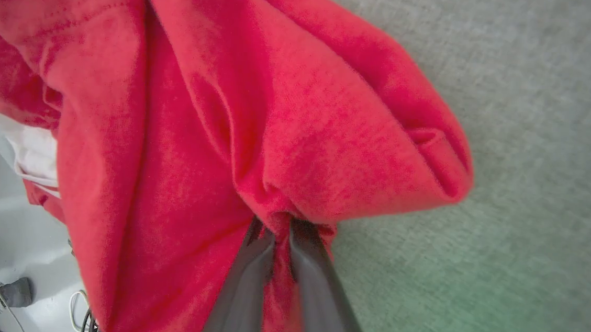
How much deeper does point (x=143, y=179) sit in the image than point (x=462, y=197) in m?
0.024 metres.

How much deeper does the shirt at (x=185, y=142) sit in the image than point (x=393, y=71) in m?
0.021 metres.

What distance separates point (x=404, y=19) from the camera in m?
0.076 metres.

